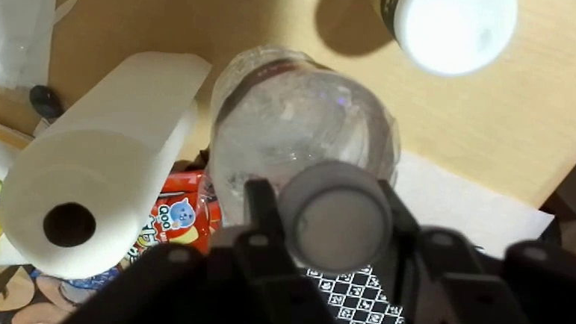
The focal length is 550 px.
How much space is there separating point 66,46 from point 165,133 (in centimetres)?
28.9

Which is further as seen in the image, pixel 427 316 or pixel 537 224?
pixel 537 224

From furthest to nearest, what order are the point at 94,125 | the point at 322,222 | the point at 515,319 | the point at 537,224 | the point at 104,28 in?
the point at 537,224
the point at 104,28
the point at 94,125
the point at 322,222
the point at 515,319

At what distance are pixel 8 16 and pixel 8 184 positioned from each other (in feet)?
1.025

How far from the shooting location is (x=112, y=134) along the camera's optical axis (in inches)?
15.40

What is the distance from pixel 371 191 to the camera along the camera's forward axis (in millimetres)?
152

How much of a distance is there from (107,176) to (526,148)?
1.681 feet

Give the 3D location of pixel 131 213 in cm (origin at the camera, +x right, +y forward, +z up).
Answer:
(-12.1, 41.4, -4.0)

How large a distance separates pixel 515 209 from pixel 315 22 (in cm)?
34.7

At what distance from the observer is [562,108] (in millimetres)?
672

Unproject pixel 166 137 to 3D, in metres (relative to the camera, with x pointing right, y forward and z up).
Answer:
(-0.097, 0.431, 0.019)

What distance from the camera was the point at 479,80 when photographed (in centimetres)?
65.7

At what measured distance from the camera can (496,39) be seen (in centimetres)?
42.6

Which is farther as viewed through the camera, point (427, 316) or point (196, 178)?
point (196, 178)

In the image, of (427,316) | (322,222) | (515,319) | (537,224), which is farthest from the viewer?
(537,224)

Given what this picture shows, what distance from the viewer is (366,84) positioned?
2.161ft

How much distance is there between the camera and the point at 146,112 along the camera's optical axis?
444mm

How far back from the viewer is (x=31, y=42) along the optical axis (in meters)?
0.631

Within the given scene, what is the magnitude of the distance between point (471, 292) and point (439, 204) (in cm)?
63.6

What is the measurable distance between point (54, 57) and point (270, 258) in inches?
24.00

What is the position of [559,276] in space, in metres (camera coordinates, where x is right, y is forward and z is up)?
(0.056, 0.121, -0.024)

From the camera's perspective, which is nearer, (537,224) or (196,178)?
(196,178)

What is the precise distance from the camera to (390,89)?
2.169 feet
